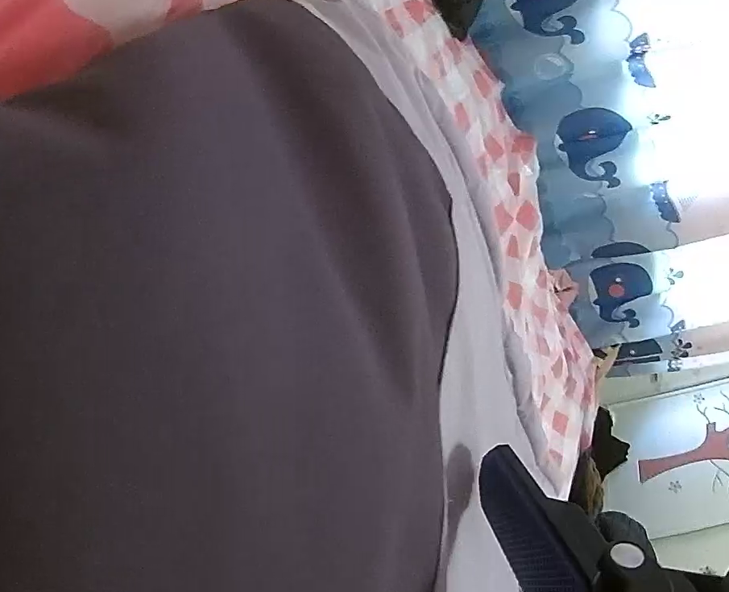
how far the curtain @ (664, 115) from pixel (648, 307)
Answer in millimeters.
around 691mm
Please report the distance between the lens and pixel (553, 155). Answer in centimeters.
around 127.1cm
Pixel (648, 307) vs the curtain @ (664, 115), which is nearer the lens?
the curtain @ (664, 115)
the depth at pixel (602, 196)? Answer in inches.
around 51.5in
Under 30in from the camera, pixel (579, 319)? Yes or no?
no
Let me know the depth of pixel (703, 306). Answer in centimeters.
around 143.8cm
